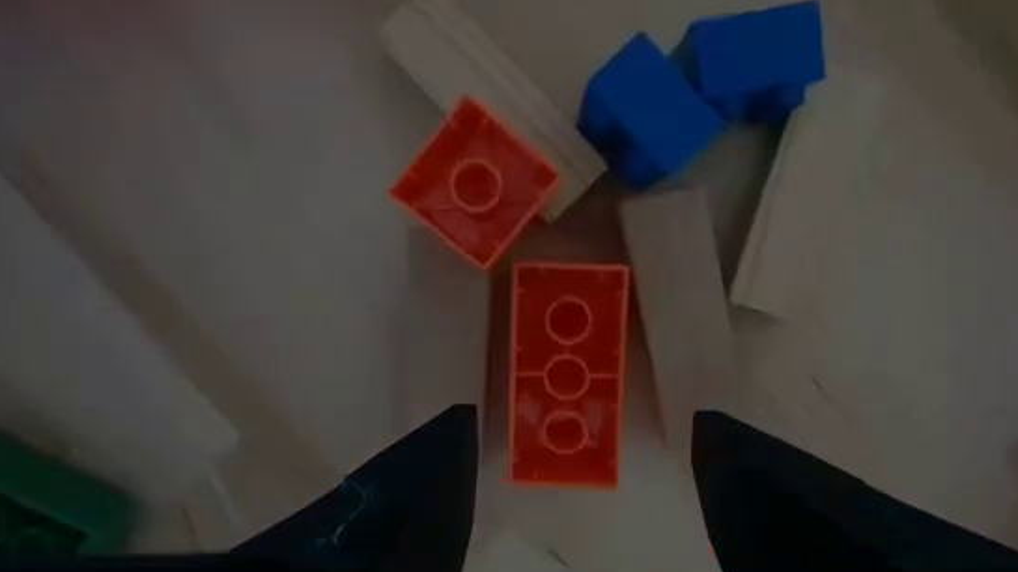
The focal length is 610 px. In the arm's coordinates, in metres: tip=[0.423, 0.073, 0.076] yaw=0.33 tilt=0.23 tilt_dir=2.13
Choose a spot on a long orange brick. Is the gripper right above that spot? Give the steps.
Long orange brick: pixel (568, 374)
Spot straight below the gripper: (583, 360)
Error right in the picture: about -0.005 m
Error up in the picture: about -0.005 m
Picture right, in the arm's axes = (cos(yaw), sin(yaw)) = (cos(0.33), sin(0.33)) = (0.946, 0.324)
Picture up, in the arm's axes = (-sin(yaw), cos(yaw)) = (-0.324, 0.946)
Move = error right * picture right + error up * picture up = -0.005 * (0.946, 0.324) + (-0.005) * (-0.324, 0.946) = (-0.003, -0.006) m
New position = tip + move = (0.423, 0.073) + (-0.003, -0.006) = (0.420, 0.067) m
Length of the move = sqrt((-0.003)^2 + (-0.006)^2) = 0.007 m
Lined up (within 0.02 m)? 0.007 < 0.02, so yes
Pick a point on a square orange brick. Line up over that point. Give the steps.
Square orange brick: pixel (475, 182)
Spot straight below the gripper: (583, 360)
Error right in the picture: about -0.028 m
Error up in the picture: about 0.048 m
Picture right, in the arm's axes = (cos(yaw), sin(yaw)) = (cos(0.33), sin(0.33)) = (0.946, 0.324)
Picture up, in the arm's axes = (-sin(yaw), cos(yaw)) = (-0.324, 0.946)
Move = error right * picture right + error up * picture up = -0.028 * (0.946, 0.324) + 0.048 * (-0.324, 0.946) = (-0.042, 0.036) m
New position = tip + move = (0.423, 0.073) + (-0.042, 0.036) = (0.381, 0.109) m
Length of the move = sqrt((-0.042)^2 + 0.036^2) = 0.055 m
Lined up already (within 0.02 m)? 0.055 >= 0.02, so no
